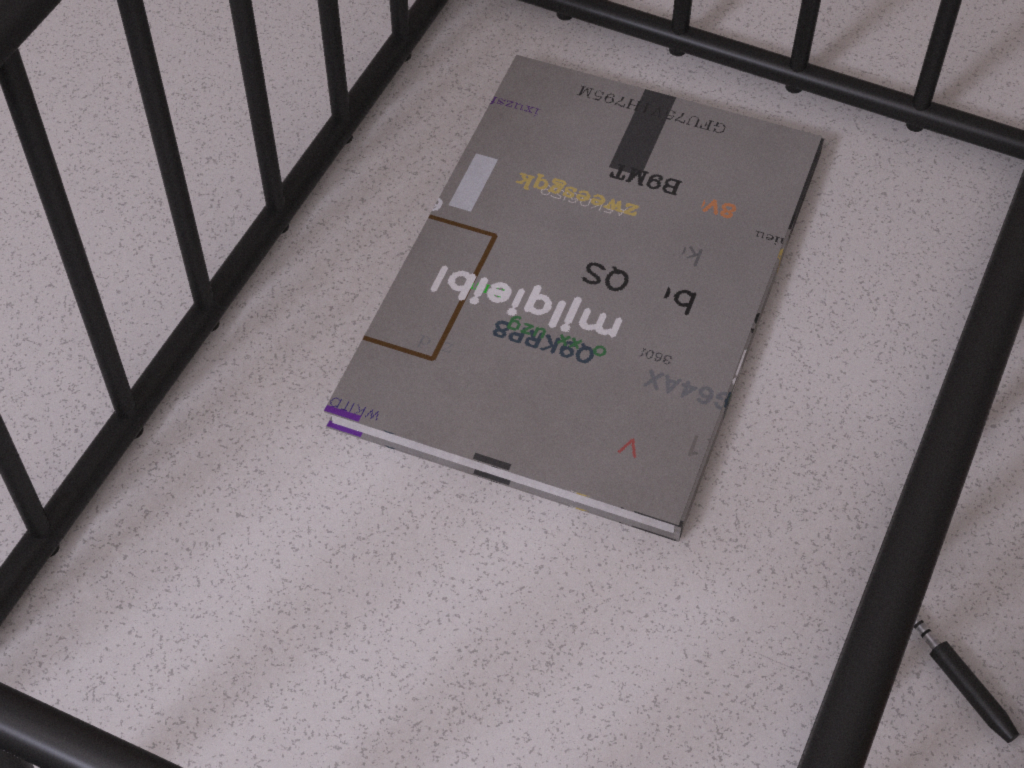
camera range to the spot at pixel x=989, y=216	605 mm
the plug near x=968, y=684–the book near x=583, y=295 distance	185 mm
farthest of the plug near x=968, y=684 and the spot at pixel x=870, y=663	The plug near x=968, y=684
